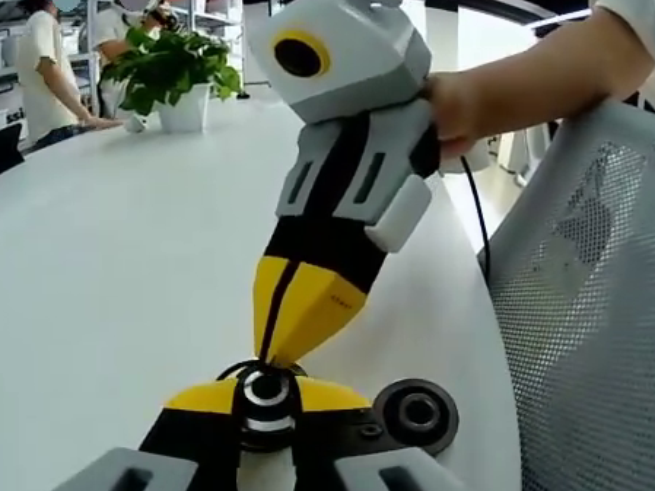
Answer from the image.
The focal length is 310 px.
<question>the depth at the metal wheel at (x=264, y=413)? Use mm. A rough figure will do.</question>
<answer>110</answer>
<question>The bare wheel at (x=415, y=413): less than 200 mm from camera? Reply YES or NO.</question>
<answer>YES</answer>
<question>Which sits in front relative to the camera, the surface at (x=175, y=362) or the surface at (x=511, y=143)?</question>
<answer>surface at (x=175, y=362)</answer>
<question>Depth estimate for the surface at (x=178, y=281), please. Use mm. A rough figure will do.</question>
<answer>204</answer>
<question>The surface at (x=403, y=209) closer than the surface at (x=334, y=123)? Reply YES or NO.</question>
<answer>YES</answer>
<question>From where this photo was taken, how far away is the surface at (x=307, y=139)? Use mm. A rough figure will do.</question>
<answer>172</answer>
